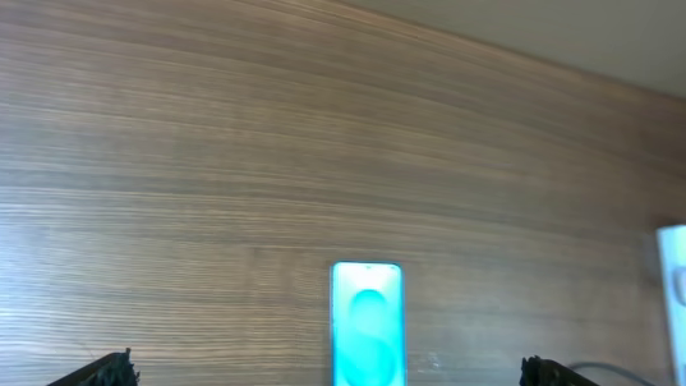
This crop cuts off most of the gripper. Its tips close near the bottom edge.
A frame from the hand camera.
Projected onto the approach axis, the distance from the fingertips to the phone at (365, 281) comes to 10.3 inches.
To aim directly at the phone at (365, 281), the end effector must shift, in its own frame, down.
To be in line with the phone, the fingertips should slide 1.1 inches right.
